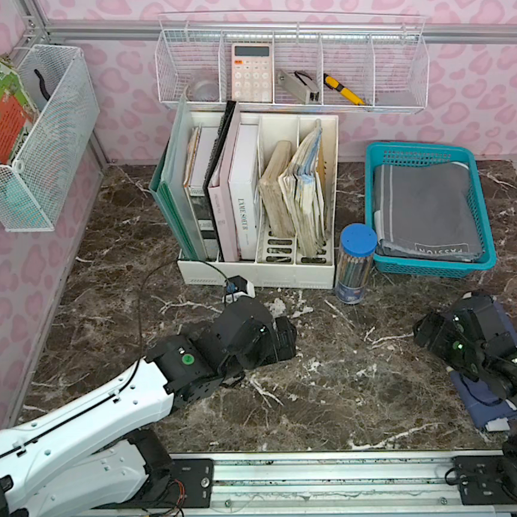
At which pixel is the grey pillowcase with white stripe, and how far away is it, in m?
(421, 210), 1.012 m
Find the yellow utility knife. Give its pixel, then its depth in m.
(345, 90), 0.999 m
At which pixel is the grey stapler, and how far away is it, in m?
(297, 82), 1.011 m
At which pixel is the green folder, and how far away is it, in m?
(168, 190), 0.773 m
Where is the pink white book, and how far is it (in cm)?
(231, 189), 84.4 cm
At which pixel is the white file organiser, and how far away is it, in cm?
(265, 184), 92.6 cm
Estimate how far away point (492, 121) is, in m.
1.184
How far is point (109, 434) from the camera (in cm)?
48.9
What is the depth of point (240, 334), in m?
0.591
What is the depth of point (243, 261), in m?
1.022
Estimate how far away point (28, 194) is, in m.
0.743
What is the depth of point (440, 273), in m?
0.969
